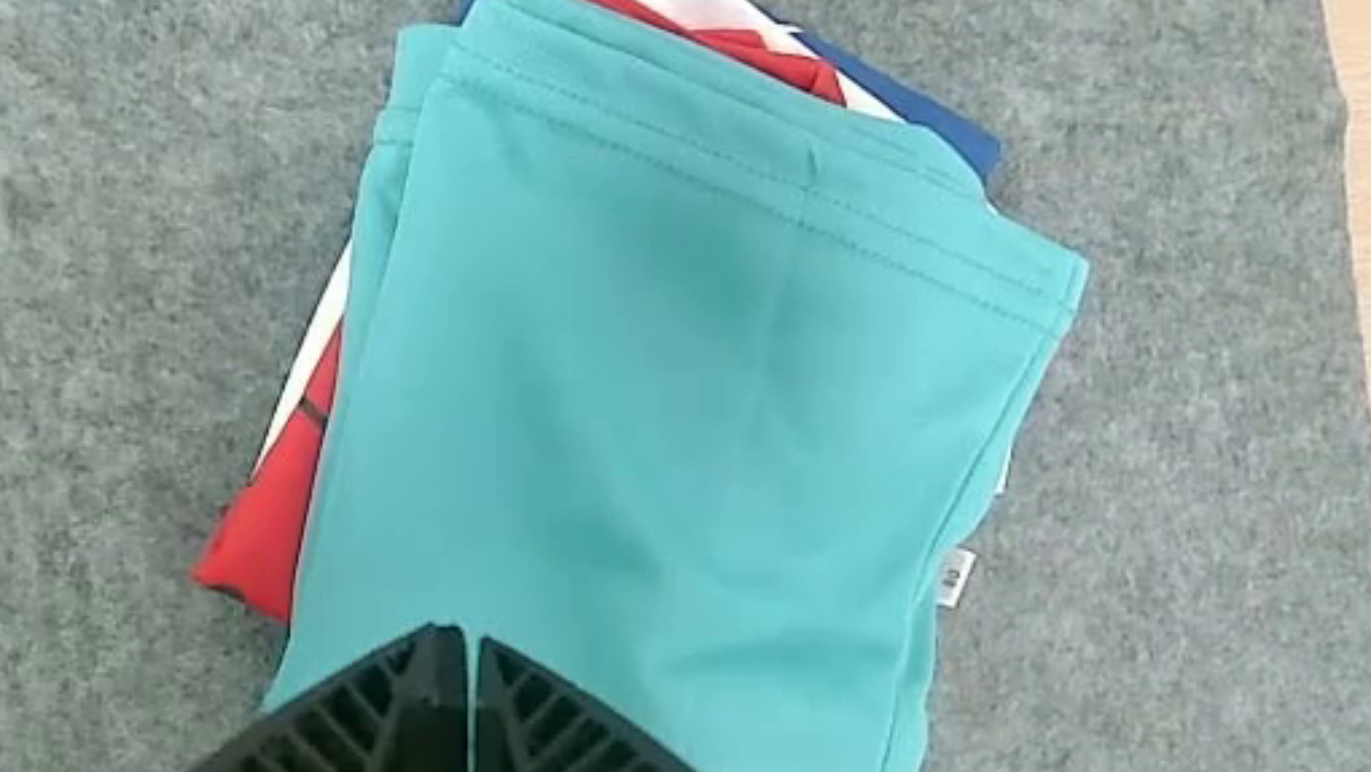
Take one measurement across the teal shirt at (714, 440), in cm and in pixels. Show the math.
Real span ~ 14.4 cm
Opposite edges: (344, 325), (976, 522)
Apparent span = sqrt((976 - 344)**2 + (522 - 325)**2) = 662 px
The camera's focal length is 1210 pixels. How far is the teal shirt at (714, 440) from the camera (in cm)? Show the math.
Distance = focal length * real span / apparent span = 1210 * 14.4 / 662 = 26.3 cm
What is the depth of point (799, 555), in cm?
26.4
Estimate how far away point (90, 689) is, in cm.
28.3
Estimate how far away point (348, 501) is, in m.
0.26
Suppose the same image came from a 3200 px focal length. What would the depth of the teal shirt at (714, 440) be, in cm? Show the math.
Distance = focal length * real span / apparent span = 3200 * 14.4 / 662 = 69.6 cm
